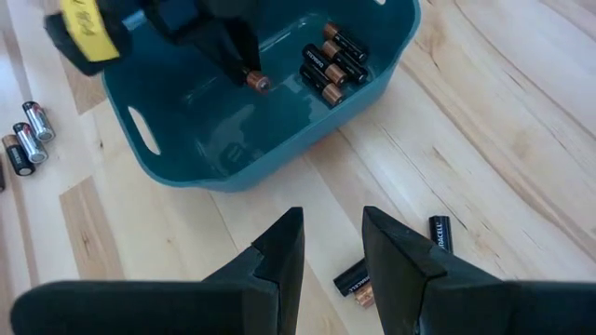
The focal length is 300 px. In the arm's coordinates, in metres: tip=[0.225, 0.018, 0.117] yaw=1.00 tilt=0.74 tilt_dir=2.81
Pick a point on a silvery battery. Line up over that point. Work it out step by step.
Silvery battery: at (33, 111)
Spot straight below the gripper: (353, 253)
Error right in the image ≈ -0.321 m
Error up in the image ≈ 0.145 m
Image right, in the arm's axes = (cos(yaw), sin(yaw)) = (cos(1.00), sin(1.00)) = (0.540, 0.841)
Image up, in the arm's axes = (-sin(yaw), cos(yaw)) = (-0.841, 0.540)
Move = error right × image right + error up × image up = -0.321 × (0.540, 0.841) + 0.145 × (-0.841, 0.540) = (-0.295, -0.192) m
Target = tip + move = (0.225, 0.018) + (-0.295, -0.192) = (-0.070, -0.174) m
Length of the move = √((-0.295)² + (-0.192)²) = 0.352 m
Lined up before moving (within 0.02 m)? 0.352 ≥ 0.02, so no
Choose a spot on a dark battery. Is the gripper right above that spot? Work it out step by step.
Dark battery: at (333, 33)
Spot straight below the gripper: (353, 253)
Error right in the image ≈ -0.006 m
Error up in the image ≈ 0.190 m
Image right, in the arm's axes = (cos(yaw), sin(yaw)) = (cos(1.00), sin(1.00)) = (0.540, 0.841)
Image up, in the arm's axes = (-sin(yaw), cos(yaw)) = (-0.841, 0.540)
Move = error right × image right + error up × image up = -0.006 × (0.540, 0.841) + 0.190 × (-0.841, 0.540) = (-0.163, 0.098) m
Target = tip + move = (0.225, 0.018) + (-0.163, 0.098) = (0.062, 0.116) m
Length of the move = √((-0.163)² + 0.098²) = 0.190 m
Lined up (within 0.02 m)? 0.190 ≥ 0.02, so no
